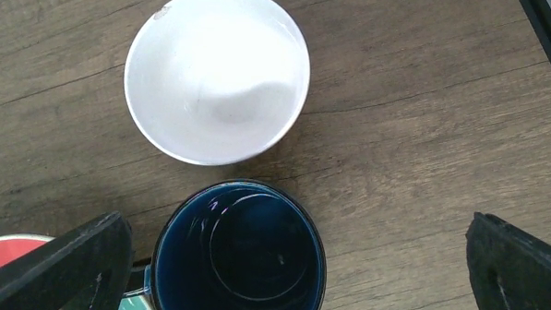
In its own camera frame, must the tool tip rise or drop to point straight at the dark blue mug?
Answer: down
Does the end effector need a leftward or rightward shift to align with the dark blue mug?
Answer: left
How much more must the gripper move forward for its fingers to be level with the dark blue mug? Measure in centimeters. Number only.
Answer: 11
